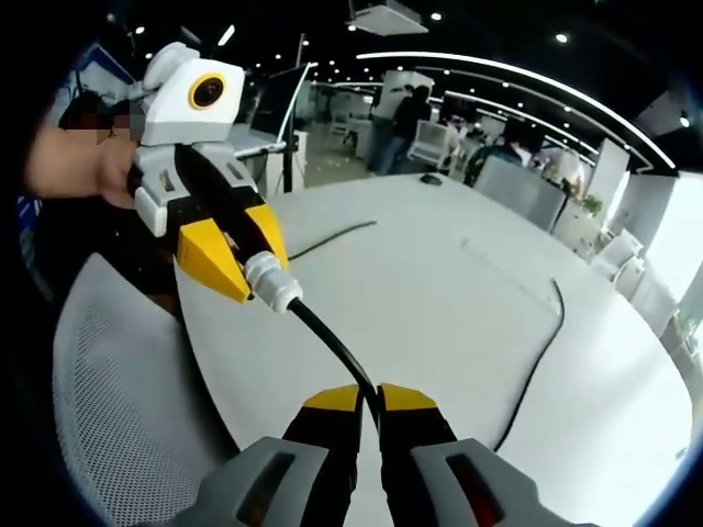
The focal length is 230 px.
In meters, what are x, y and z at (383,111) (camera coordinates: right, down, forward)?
(0.312, -2.272, 2.707)

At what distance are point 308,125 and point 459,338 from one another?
518.7 centimetres

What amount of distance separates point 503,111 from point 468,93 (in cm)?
84.6

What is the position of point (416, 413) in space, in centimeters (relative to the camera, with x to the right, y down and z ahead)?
(2.1, 5.3, 7.4)

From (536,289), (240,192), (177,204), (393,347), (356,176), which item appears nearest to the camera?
(177,204)

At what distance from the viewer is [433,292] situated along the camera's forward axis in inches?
15.34

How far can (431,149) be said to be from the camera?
2.55 m

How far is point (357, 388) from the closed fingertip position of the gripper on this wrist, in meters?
0.02

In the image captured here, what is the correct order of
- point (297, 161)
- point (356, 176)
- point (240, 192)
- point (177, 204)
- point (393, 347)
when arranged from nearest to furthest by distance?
1. point (177, 204)
2. point (240, 192)
3. point (393, 347)
4. point (297, 161)
5. point (356, 176)

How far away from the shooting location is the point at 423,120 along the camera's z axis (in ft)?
8.01

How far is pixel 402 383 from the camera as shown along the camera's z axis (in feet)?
0.84

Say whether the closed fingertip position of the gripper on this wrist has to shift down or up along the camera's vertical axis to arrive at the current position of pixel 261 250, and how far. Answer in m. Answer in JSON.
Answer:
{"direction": "up", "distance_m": 0.074}

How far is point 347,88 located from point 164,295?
5.21 meters

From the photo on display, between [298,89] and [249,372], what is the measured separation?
61.5 centimetres

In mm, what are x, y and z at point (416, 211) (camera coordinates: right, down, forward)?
(161, -179, 654)

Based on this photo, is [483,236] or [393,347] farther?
[483,236]

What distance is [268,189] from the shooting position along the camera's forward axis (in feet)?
6.23

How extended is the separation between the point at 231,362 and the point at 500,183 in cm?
120.3

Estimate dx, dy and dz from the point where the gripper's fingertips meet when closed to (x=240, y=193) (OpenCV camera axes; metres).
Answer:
(-0.083, -0.113, 0.005)

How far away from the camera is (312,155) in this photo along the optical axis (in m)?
3.71

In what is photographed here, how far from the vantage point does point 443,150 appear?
248.4 cm

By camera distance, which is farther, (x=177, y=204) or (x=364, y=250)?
(x=364, y=250)

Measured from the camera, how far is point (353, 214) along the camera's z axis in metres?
0.57

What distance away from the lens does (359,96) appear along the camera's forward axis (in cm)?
378.2

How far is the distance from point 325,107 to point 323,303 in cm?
536.4

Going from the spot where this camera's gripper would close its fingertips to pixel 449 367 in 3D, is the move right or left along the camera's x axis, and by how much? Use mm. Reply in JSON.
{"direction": "right", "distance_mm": 114}

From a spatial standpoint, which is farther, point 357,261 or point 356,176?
point 356,176
